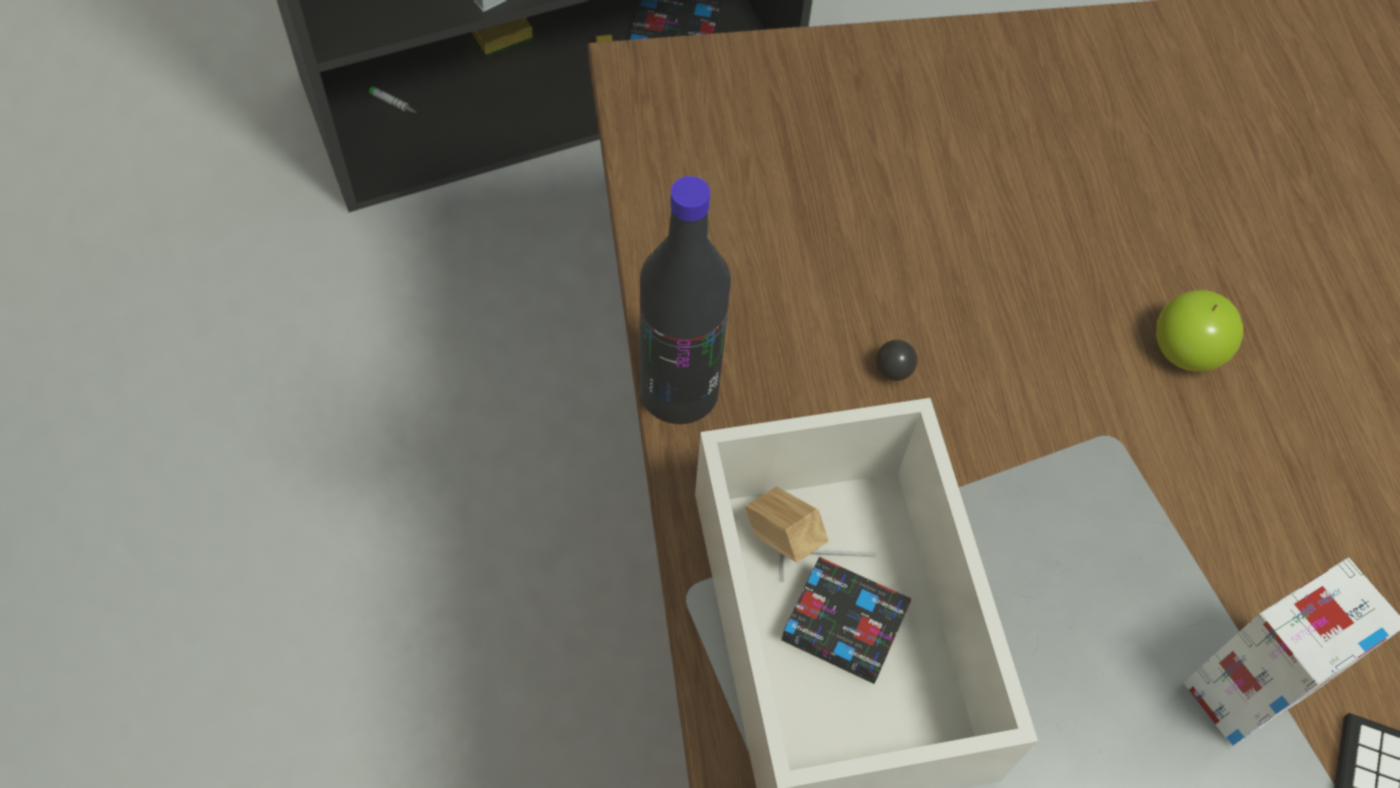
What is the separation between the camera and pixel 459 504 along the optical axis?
1948 millimetres

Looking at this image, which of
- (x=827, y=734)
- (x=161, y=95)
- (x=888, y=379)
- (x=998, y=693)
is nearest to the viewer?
(x=998, y=693)

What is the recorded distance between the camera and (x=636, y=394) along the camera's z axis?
1309 mm

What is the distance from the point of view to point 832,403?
1.30m

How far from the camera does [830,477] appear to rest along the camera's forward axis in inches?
49.07

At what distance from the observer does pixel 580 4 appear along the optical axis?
7.943 feet

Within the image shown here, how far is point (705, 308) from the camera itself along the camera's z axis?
112.6 centimetres

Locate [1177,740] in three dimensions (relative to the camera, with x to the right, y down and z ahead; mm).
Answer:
(402, 292, 1155)

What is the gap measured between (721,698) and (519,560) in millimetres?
799

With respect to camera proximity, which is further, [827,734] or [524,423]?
[524,423]

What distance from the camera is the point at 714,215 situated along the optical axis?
4.628ft

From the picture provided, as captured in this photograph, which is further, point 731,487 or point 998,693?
point 731,487

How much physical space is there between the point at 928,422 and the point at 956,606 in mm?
156

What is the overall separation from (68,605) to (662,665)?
80.6cm

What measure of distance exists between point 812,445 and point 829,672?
194 mm

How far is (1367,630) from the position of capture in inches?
40.63

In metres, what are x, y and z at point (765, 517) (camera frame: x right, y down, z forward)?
(0.057, 0.107, 1.185)
